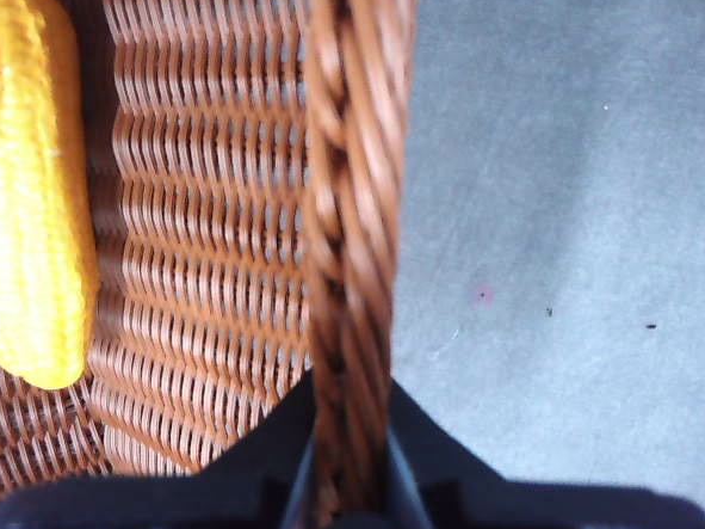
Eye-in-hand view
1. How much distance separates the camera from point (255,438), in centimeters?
9.0 cm
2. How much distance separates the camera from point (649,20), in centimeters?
28.1 cm
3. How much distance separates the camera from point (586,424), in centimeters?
31.0 cm
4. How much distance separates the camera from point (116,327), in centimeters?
21.6 cm
